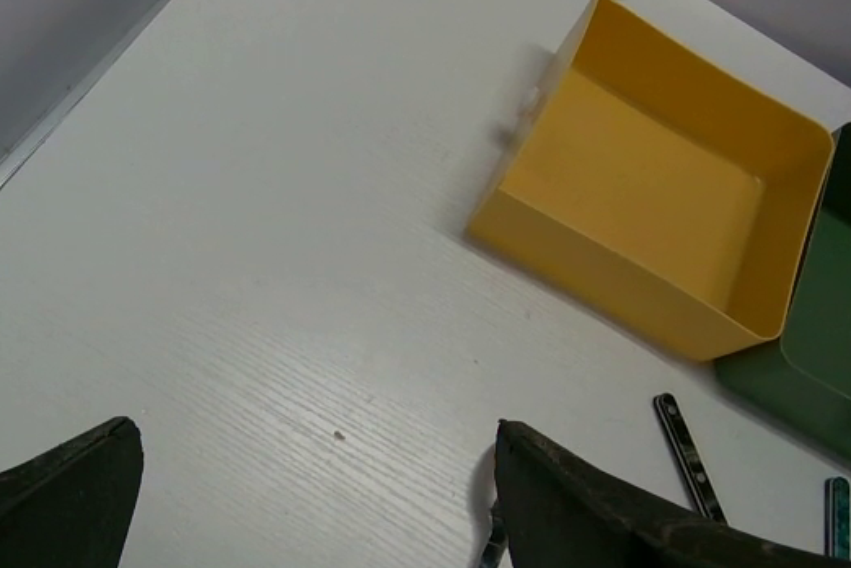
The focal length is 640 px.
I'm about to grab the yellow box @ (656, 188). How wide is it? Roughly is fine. About 0.20 m
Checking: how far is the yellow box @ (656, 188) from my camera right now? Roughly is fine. About 0.47 m
